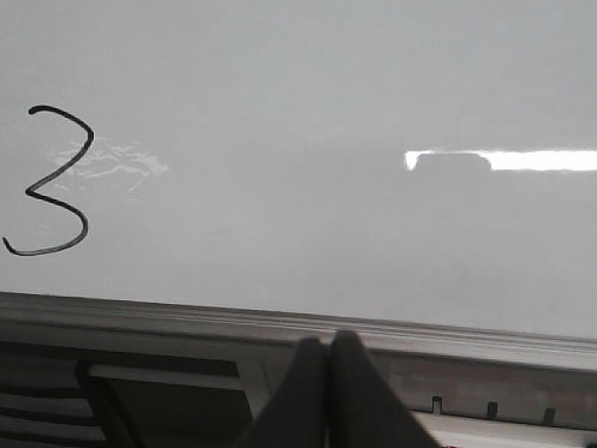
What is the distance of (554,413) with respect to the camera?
0.418 m

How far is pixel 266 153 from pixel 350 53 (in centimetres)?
7.5

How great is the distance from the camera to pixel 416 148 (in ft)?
1.073

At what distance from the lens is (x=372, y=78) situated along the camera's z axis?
328mm

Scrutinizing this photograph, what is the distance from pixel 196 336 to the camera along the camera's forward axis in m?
0.374

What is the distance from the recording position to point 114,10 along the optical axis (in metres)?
0.365

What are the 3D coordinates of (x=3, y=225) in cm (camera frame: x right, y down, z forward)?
(-19.5, 0.1, 40.4)

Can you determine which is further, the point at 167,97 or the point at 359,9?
the point at 167,97

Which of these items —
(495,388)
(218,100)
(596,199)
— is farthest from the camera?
(495,388)

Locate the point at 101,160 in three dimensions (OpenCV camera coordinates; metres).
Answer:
(-0.124, -0.040, 0.380)

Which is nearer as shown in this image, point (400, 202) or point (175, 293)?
point (400, 202)

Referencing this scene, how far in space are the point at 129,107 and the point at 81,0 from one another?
0.071 meters

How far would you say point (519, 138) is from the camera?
312 millimetres

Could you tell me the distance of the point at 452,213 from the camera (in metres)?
0.326

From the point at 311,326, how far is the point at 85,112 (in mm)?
195

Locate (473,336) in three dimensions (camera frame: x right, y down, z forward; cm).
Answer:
(10.0, 6.4, 33.2)

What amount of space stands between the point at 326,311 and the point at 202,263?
83mm

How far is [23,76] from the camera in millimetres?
388

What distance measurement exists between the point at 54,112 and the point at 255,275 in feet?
0.544

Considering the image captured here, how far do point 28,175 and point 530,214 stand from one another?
313 millimetres

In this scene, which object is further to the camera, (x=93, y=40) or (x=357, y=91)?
(x=93, y=40)

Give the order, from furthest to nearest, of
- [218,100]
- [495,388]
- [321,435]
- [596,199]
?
[495,388], [218,100], [596,199], [321,435]

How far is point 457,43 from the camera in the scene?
0.314 m
